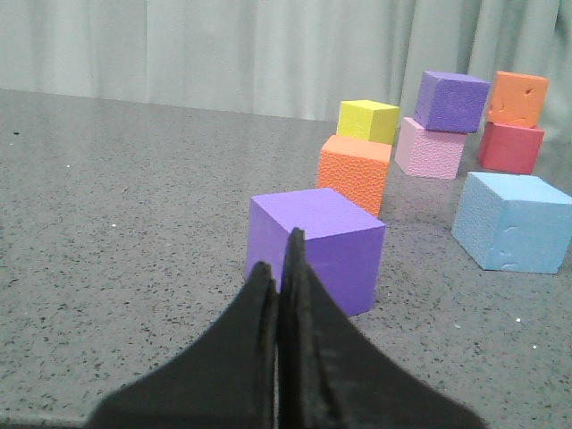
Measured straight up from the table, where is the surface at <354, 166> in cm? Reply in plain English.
It's 5.0 centimetres up.
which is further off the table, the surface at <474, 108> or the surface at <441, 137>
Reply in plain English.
The surface at <474, 108> is higher.
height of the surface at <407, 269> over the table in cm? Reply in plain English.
It's 0.0 centimetres up.
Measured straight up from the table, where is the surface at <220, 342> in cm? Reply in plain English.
It's 11.0 centimetres up.
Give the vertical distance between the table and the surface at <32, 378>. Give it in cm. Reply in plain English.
Its height is 0.0 centimetres.
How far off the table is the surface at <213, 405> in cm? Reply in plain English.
It's 11.7 centimetres up.
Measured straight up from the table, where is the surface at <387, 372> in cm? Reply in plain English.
It's 11.3 centimetres up.
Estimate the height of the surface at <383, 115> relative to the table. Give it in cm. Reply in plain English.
It's 5.1 centimetres up.
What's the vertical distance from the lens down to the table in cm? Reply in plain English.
The camera is at 16.4 centimetres.
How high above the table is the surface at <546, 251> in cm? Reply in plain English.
It's 1.9 centimetres up.
